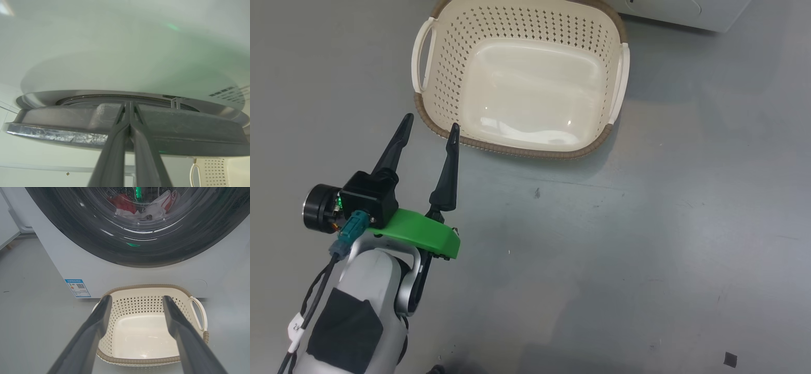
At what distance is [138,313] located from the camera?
1.506 ft

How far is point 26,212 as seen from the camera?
320 mm

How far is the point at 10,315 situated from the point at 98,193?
0.498 metres

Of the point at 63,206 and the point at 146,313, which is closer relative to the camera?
the point at 63,206

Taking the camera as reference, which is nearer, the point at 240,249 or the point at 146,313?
the point at 240,249

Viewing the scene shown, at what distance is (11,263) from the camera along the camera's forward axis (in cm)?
72.3

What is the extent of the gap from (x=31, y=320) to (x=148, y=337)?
40.1 centimetres

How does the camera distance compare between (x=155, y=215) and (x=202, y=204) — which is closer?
(x=202, y=204)

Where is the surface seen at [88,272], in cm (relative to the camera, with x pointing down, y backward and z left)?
(-2.5, -42.6, 11.5)

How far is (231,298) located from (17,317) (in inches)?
32.28

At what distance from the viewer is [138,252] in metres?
0.312

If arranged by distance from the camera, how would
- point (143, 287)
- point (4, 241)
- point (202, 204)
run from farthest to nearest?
point (4, 241), point (143, 287), point (202, 204)

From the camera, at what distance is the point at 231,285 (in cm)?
52.7

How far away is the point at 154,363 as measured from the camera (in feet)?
0.835

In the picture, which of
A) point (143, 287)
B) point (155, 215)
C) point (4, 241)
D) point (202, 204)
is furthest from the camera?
point (4, 241)

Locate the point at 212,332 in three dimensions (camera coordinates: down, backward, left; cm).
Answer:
(17.9, -39.6, -30.2)

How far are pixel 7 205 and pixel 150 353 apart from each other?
1.249 metres

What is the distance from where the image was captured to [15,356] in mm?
381

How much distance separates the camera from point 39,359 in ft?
1.225

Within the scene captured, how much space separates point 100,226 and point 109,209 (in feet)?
0.179

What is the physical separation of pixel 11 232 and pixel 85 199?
3.239 feet

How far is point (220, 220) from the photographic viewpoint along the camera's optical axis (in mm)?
234

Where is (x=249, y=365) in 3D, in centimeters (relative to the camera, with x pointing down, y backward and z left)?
(26.1, -32.0, -37.7)
